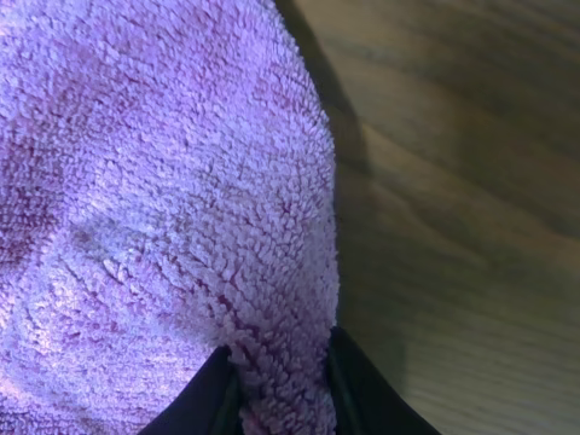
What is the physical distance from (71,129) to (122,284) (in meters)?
0.051

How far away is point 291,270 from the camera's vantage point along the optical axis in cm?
10.7

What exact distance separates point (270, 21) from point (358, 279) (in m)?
0.087

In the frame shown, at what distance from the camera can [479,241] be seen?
5.29 inches

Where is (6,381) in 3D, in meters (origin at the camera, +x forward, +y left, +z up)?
(0.119, 0.088, -0.051)

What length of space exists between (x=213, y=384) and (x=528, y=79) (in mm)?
140

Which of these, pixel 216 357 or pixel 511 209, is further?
pixel 511 209

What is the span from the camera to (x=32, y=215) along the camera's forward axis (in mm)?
121

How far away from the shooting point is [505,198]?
135 millimetres

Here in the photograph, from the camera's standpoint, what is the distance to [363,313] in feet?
0.432

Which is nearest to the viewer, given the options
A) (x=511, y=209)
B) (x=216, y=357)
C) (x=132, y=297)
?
(x=216, y=357)

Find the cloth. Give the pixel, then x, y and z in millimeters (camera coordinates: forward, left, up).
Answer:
[128,207], at (121, 50, 3)

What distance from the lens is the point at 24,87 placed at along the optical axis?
0.389 ft

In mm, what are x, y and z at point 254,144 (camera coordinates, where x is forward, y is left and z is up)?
(117, 11, 22)

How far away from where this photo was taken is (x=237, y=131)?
0.389 feet

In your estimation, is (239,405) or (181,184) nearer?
(239,405)

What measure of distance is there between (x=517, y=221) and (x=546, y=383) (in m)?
0.057

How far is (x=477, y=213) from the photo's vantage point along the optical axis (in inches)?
5.29
